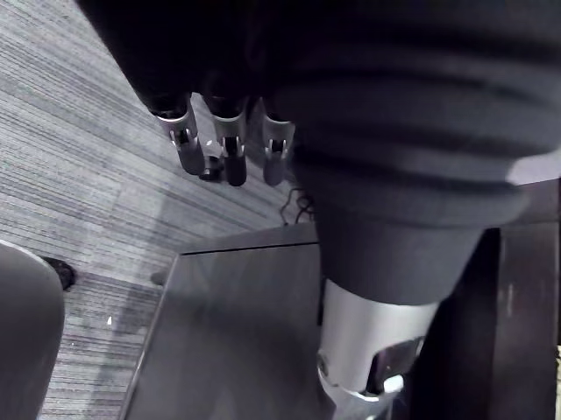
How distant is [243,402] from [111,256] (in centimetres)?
49.6

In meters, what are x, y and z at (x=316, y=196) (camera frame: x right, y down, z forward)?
(0.008, -0.006, 0.071)

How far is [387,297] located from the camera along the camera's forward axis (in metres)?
0.075

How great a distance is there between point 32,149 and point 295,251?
581 mm

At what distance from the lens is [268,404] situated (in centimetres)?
16.1

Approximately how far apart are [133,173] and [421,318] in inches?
25.25

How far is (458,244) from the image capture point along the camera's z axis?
65mm

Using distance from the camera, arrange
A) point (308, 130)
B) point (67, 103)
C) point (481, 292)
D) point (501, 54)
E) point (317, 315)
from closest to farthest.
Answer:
1. point (501, 54)
2. point (308, 130)
3. point (481, 292)
4. point (317, 315)
5. point (67, 103)

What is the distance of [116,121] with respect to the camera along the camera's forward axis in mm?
570

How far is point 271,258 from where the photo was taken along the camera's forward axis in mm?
218

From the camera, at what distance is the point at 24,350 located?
156 mm

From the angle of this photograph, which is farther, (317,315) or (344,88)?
(317,315)

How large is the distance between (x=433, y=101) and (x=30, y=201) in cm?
65.7

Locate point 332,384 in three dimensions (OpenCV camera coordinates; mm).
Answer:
(16, 61, 96)

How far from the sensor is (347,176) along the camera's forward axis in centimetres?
6.1

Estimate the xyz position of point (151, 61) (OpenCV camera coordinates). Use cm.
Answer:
(-3.1, -3.5, 5.9)

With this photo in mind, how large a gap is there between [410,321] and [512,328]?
0.034 m

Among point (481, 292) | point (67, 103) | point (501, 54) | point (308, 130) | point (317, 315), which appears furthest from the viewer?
point (67, 103)

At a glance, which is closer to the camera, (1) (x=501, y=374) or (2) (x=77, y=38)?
(1) (x=501, y=374)

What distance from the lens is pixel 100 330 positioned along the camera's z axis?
0.526 meters

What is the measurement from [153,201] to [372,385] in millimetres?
616

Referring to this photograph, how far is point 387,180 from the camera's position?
5.8cm
